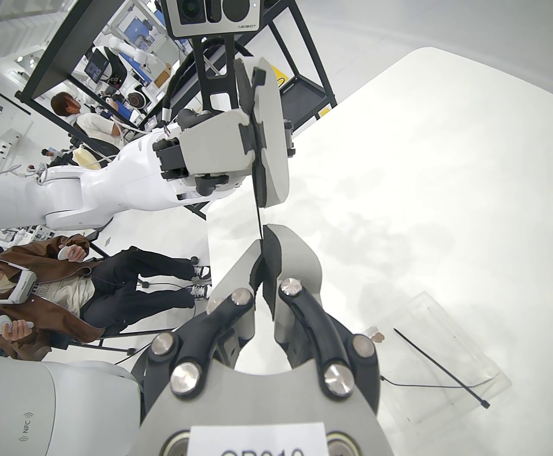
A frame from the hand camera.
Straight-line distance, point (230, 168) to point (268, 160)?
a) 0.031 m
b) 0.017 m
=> b)
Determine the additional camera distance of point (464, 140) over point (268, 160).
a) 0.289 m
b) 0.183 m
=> b)
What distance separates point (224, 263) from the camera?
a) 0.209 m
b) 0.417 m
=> b)
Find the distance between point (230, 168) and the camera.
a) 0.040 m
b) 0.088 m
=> b)
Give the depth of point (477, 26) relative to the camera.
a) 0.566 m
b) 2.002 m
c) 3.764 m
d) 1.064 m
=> d)
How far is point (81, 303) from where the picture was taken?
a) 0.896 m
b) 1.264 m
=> a)
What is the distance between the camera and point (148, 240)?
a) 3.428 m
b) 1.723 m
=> b)
